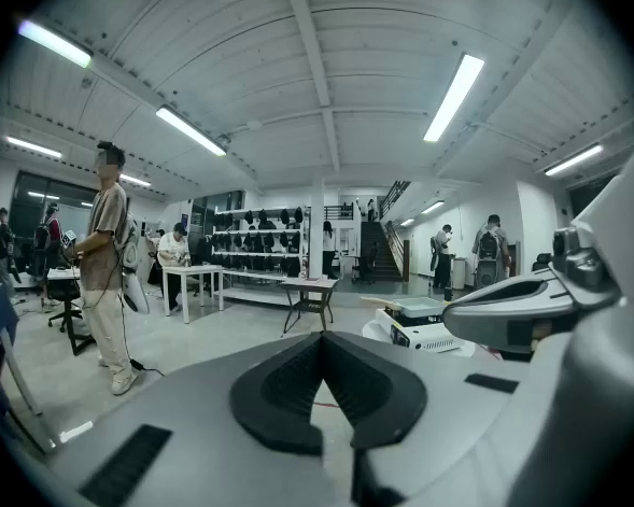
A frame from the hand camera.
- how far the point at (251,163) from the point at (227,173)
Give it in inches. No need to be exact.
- approximately 33 inches
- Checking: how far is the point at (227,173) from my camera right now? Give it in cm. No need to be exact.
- approximately 332 centimeters
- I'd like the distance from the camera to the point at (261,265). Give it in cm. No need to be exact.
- approximately 277 centimeters
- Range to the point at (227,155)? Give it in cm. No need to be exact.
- approximately 248 centimeters
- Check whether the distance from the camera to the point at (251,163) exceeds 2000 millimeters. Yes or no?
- yes
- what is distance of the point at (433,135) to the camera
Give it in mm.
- approximately 1410 millimeters
